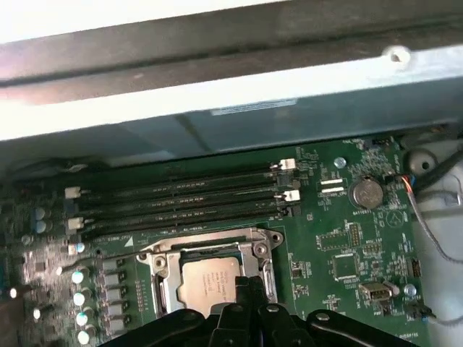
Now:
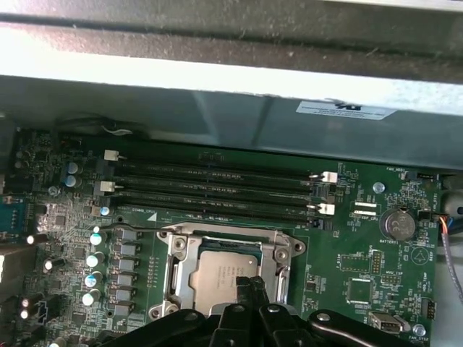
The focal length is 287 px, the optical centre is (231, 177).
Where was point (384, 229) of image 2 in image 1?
[354, 201]
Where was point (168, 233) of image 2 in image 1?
[148, 254]
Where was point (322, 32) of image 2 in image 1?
[161, 49]
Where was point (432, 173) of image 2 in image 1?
[386, 136]
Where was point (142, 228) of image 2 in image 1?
[121, 255]
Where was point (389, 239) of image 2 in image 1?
[361, 210]
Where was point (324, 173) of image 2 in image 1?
[281, 162]
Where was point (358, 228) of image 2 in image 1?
[329, 206]
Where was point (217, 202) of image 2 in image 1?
[188, 213]
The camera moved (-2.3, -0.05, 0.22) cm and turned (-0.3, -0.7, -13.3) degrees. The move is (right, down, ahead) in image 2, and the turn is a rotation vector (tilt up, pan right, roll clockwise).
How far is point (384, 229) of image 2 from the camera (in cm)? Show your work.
Match in image 1: (354, 201)
Lens distortion: small
Without the rotation = (354, 201) rotated by (0.3, 0.7, 13.3) degrees = (349, 228)
Disparity in x = 349 - 384 = -35 px
Pixels from centre = 349 - 231 = 118 px
Depth = (focal length × move right - pixels from centre × move ahead) / disparity = (287 × (-2.3) - 118 × 0.22) / (-35) = (-660.1 - 25.96) / (-35) = -686.06 / (-35) = 19.6 cm
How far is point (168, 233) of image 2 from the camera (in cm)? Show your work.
Match in image 1: (148, 254)
Lens distortion: small
Without the rotation = (148, 254) rotated by (0.3, 0.7, 13.3) degrees = (137, 231)
Disparity in x = 137 - 168 = -31 px
Pixels from centre = 137 - 231 = -94 px
Depth = (focal length × move right - pixels from centre × move ahead) / disparity = (287 × (-2.3) - (-94) × 0.22) / (-31) = (-660.1 - (-20.68)) / (-31) = -639.42 / (-31) = 20.6 cm
